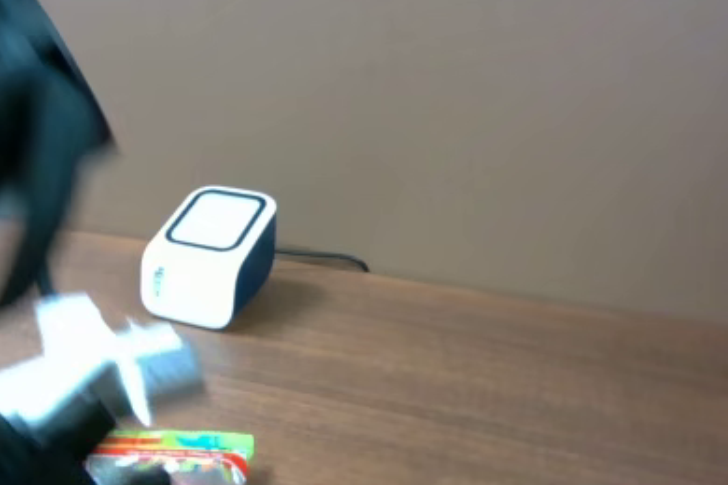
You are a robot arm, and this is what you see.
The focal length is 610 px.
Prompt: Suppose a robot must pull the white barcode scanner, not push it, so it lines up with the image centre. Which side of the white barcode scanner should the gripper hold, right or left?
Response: right

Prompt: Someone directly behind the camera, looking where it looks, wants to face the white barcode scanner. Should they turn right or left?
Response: left

